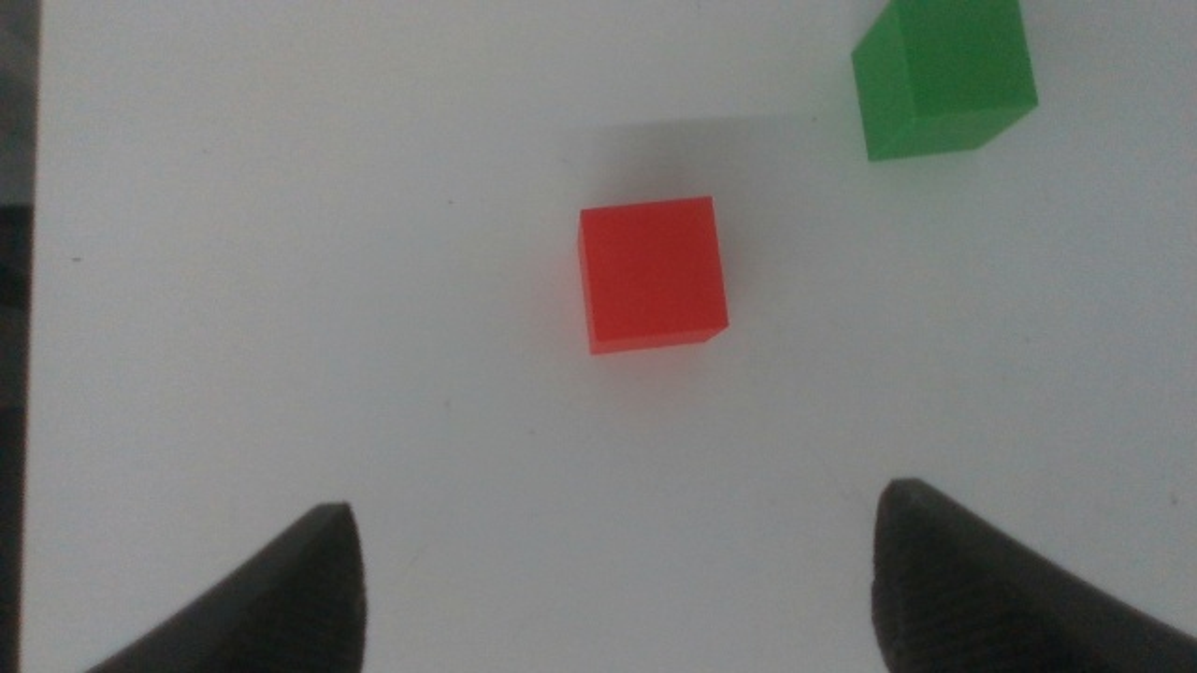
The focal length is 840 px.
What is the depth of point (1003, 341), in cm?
36.1
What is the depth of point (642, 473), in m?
0.35
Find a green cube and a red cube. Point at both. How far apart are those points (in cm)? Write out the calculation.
Green cube: at (945, 75), depth ≈ 32.2 cm
Red cube: at (651, 275), depth ≈ 30.5 cm
Gap in the image plane ≈ 13.6 cm
Depth gap = 32.2 − 30.5 = 1.7 cm
Distance = √(gap in the image plane² + depth gap²) = √(13.6² + 1.7²) = 13.7 cm
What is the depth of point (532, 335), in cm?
35.5
